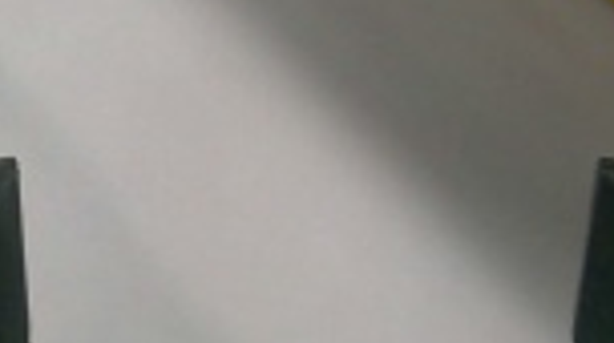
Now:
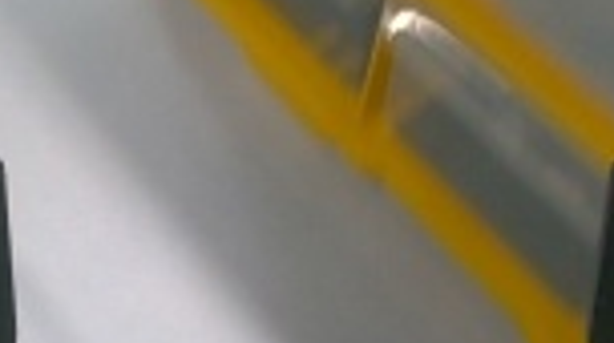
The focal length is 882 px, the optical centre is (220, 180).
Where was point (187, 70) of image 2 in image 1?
out of view
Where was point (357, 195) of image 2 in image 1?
out of view
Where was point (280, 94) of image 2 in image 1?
out of view
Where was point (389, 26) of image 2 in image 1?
out of view
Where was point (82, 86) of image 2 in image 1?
out of view
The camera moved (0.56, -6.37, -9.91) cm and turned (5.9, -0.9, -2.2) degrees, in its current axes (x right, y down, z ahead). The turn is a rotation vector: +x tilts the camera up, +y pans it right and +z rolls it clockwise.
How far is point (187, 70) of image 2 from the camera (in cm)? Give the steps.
Match in image 1: out of view, so can't triangulate
Estimated depth ~ 39.2 cm
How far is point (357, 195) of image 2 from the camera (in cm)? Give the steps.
Match in image 1: out of view, so can't triangulate
Estimated depth ~ 36.1 cm
